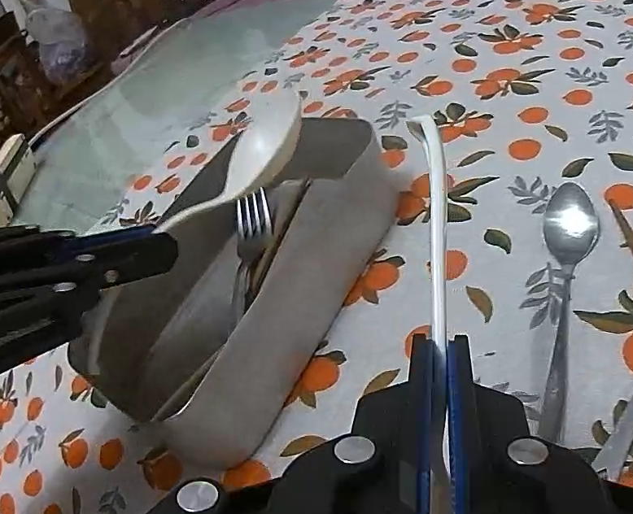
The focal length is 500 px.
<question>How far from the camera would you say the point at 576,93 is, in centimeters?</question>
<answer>31.3 centimeters</answer>
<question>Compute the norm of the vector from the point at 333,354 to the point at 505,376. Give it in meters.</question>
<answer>0.089 meters</answer>
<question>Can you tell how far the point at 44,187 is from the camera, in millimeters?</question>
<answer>684 millimeters</answer>
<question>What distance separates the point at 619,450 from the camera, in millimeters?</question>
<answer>157 millimeters</answer>
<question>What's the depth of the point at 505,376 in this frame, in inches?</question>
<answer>8.0 inches</answer>
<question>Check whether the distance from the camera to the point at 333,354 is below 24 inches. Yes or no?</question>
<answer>yes</answer>
